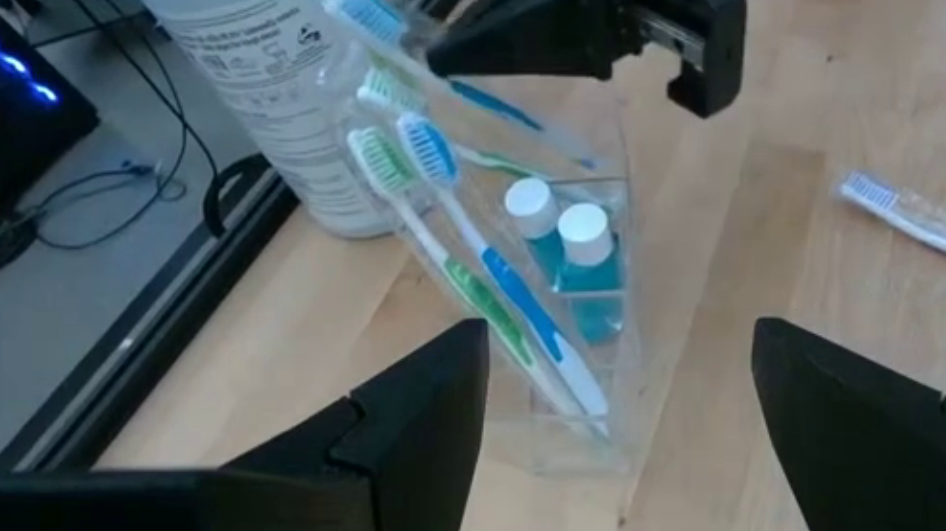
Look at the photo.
end effector tip to the toothbrush at (386, 169) distance (centimeters) = 16
the smooth white cap at (530, 206) offset from fingertips along pointing direction (centimeters) = 17
lateral correction for the smooth white cap at (530, 206) = left
